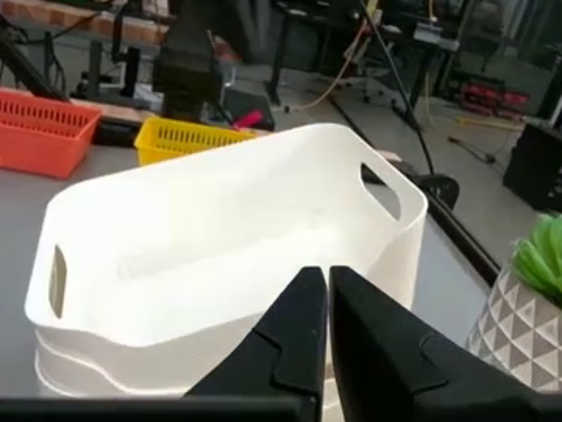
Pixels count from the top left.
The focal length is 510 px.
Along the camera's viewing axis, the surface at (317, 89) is 167.4 in out.
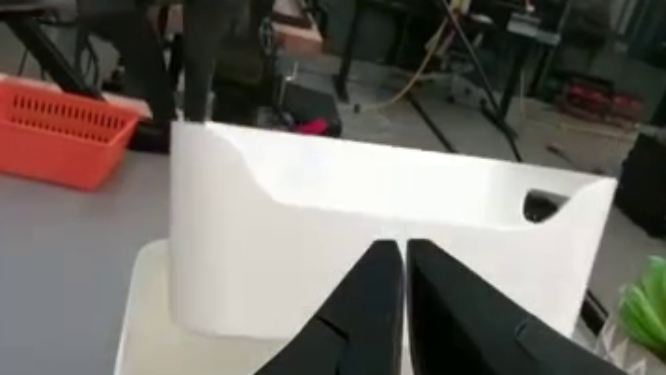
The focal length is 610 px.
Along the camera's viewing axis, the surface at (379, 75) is 165.2 in out.
